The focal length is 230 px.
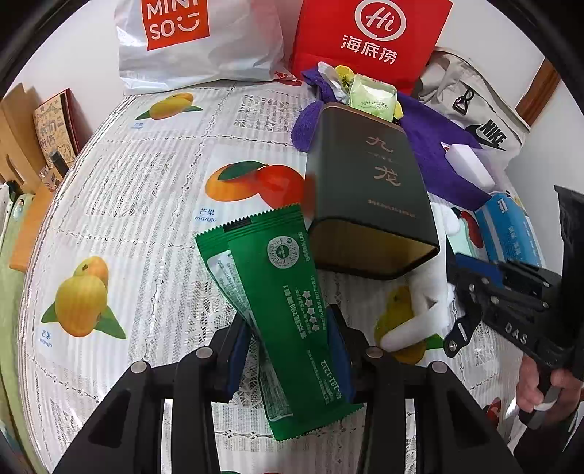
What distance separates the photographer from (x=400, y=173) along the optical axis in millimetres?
122

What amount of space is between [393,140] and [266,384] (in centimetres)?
18.0

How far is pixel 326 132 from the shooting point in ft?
0.426

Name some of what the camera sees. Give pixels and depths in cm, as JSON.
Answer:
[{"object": "green packet", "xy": [277, 292], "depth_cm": 10.5}, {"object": "dark tin", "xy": [369, 193], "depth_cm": 10.9}]

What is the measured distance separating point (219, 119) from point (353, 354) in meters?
0.250

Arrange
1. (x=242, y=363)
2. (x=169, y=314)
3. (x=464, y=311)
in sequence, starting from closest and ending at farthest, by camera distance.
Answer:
(x=242, y=363), (x=169, y=314), (x=464, y=311)

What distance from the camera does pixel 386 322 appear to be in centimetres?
14.7

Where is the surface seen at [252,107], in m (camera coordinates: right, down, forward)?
(-0.043, -0.175, 0.226)

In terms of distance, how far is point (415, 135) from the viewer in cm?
26.6

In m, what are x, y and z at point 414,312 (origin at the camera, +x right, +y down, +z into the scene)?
(0.090, 0.042, 0.139)

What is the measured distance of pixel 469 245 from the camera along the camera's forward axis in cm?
20.1

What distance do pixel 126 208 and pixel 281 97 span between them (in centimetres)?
23.2

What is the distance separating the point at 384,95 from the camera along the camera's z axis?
192 millimetres

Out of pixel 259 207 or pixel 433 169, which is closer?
pixel 259 207

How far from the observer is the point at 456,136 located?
29.6cm

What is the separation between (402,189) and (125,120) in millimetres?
315

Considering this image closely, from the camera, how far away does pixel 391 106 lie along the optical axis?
0.642ft

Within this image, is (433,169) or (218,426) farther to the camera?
(433,169)
